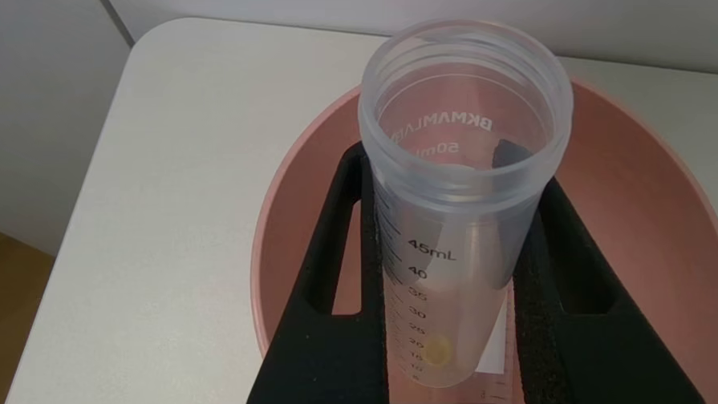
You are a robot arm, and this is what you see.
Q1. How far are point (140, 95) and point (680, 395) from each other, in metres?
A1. My estimate is 0.264 m.

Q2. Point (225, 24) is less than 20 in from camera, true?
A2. yes

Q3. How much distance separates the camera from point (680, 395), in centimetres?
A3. That's 6.4 cm.

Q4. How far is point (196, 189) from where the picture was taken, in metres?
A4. About 0.249 m from the camera.

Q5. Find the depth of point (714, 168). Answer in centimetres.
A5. 25.0 cm.

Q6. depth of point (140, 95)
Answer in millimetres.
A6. 266 mm.

